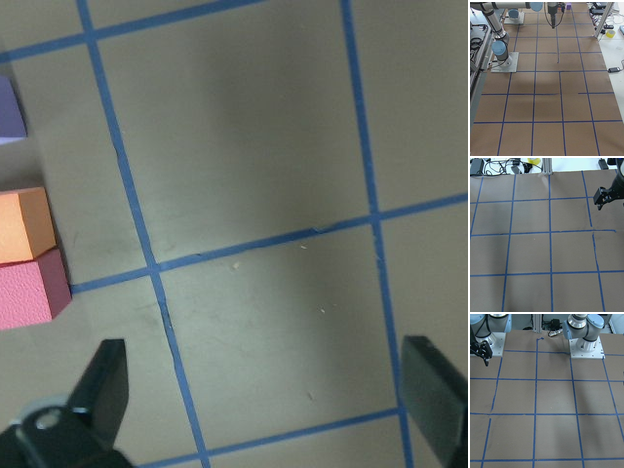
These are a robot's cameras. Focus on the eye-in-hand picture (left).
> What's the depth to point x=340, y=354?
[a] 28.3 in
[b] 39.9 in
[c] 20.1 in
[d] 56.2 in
c
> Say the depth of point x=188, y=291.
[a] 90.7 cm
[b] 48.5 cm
b
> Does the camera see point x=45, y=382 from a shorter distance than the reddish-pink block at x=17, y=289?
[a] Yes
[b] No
b
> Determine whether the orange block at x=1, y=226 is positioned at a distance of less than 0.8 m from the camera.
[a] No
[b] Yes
b
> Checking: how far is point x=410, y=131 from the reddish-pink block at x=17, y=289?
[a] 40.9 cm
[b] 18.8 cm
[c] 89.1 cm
a
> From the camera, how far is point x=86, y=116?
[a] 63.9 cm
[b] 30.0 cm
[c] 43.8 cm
c
